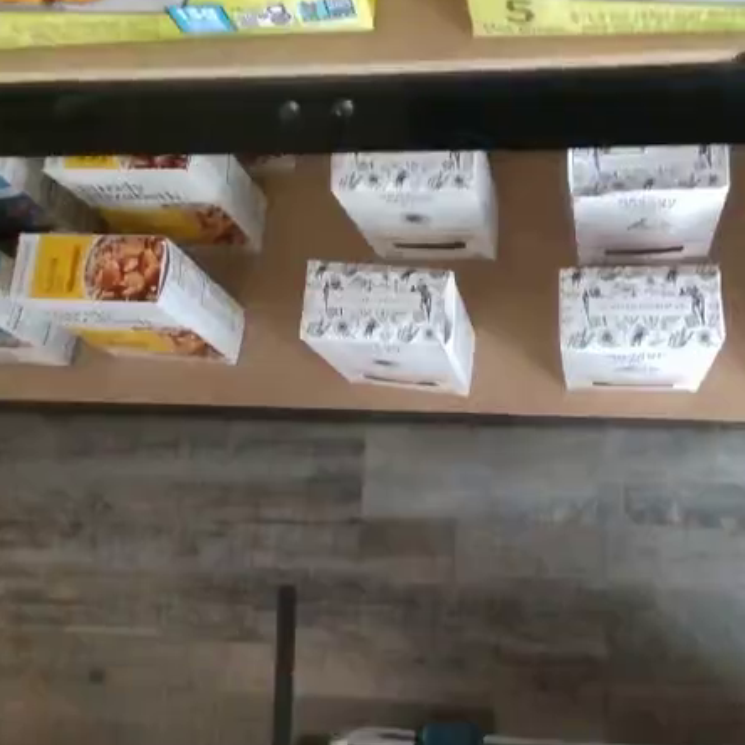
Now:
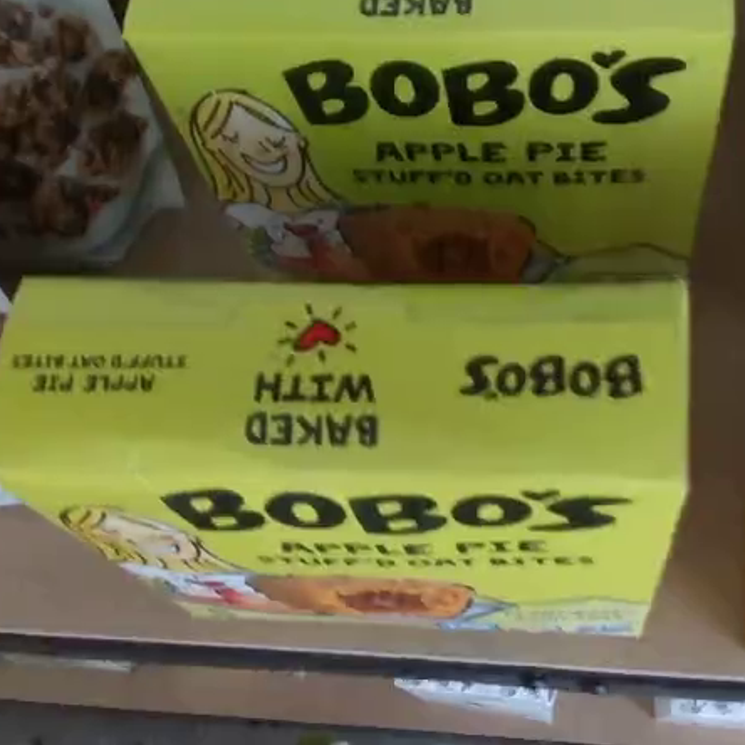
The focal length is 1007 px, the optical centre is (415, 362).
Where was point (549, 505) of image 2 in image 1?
out of view
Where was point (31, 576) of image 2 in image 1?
out of view
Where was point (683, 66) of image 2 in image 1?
out of view
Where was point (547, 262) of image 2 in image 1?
out of view
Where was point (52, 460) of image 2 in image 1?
out of view
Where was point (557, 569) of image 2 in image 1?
out of view
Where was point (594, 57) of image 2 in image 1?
out of view
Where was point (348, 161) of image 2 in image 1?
out of view
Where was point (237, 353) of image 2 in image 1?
out of view
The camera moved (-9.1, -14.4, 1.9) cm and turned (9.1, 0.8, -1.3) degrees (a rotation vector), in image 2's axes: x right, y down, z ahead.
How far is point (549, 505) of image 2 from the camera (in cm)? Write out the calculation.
In image 1: out of view, so can't triangulate
Estimated depth ≈ 21.7 cm
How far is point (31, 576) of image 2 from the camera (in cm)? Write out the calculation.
In image 1: out of view, so can't triangulate
Estimated depth ≈ 37.4 cm
